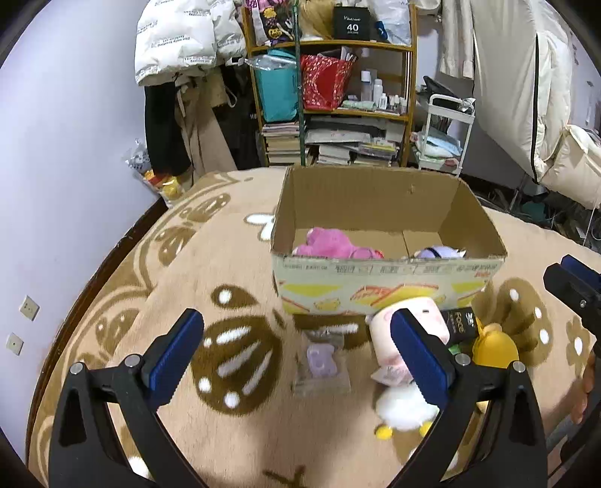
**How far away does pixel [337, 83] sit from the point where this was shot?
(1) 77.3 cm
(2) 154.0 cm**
1

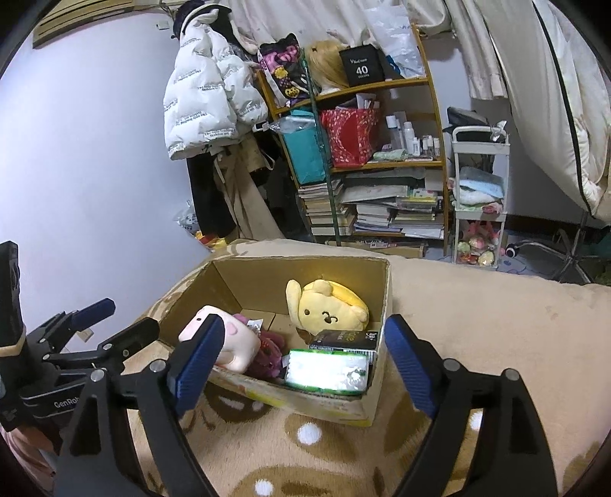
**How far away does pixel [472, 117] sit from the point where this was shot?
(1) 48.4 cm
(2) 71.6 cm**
1

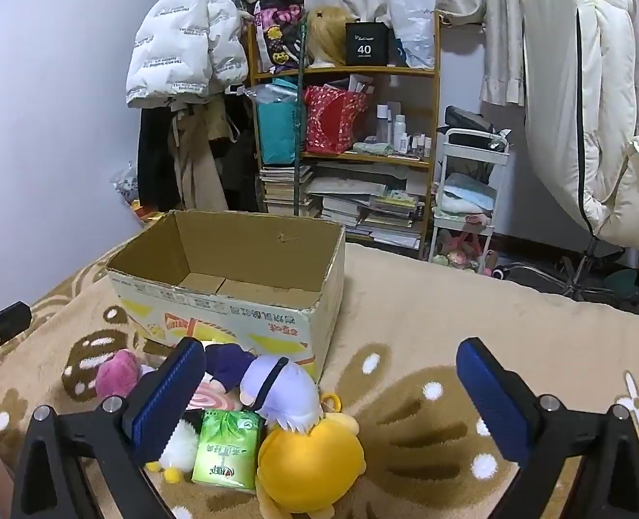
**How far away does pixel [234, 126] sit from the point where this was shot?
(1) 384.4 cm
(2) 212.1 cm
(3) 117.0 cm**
3

